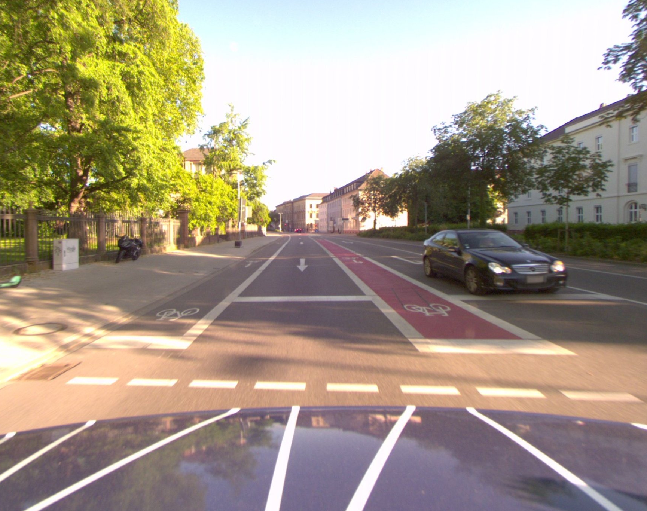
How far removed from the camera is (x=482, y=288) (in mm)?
7470

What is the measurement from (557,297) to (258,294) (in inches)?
265

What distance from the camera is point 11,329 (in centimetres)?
553

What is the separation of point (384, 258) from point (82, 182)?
1525 cm

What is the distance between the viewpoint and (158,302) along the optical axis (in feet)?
26.6

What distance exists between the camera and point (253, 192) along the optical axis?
5242 centimetres

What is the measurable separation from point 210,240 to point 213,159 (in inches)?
1215

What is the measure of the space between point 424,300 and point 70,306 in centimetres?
779

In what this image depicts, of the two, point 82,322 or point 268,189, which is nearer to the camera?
point 82,322

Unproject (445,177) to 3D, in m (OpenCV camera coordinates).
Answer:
(9.97, -6.60, 29.06)

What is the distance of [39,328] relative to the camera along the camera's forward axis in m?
5.69

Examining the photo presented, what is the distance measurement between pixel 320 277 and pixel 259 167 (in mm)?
39268

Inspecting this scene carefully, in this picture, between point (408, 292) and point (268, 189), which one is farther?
point (268, 189)

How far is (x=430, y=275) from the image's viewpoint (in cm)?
1013

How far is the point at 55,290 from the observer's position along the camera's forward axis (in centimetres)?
841

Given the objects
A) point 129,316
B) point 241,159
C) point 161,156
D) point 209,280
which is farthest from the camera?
point 241,159

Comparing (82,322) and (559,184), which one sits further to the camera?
(559,184)

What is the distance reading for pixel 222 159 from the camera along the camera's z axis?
50.0 meters

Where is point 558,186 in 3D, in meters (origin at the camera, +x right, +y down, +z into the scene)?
(11.69, -3.49, 18.00)

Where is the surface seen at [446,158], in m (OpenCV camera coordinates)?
(8.85, -7.13, 25.37)

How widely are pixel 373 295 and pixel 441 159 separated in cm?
2010

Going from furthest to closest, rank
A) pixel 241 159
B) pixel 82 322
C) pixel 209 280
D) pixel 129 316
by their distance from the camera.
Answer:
1. pixel 241 159
2. pixel 209 280
3. pixel 129 316
4. pixel 82 322

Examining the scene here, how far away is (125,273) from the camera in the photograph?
11.6 meters
